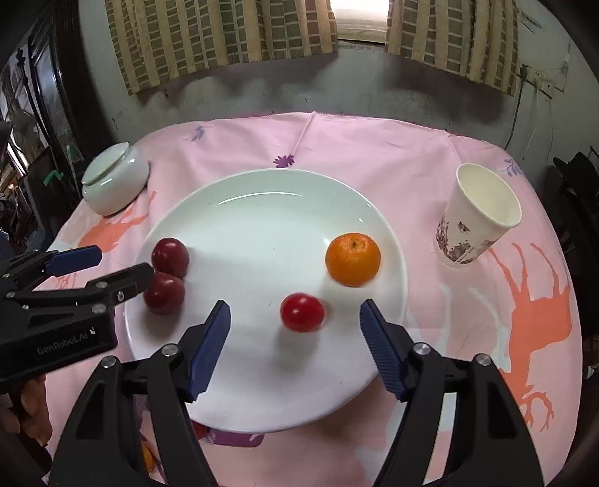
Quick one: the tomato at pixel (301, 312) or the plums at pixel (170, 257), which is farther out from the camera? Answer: The more distant is the plums.
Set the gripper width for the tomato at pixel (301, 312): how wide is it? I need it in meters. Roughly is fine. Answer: The tomato at pixel (301, 312): about 0.03m.
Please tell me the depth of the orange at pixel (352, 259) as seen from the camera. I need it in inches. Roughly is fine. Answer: Depth: 7in.
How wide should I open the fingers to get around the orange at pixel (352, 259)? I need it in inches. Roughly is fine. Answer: I'd say 2in.
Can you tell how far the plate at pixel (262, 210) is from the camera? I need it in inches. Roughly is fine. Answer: About 10in.
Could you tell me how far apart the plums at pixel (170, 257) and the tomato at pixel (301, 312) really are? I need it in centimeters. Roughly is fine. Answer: I'd say 13cm.
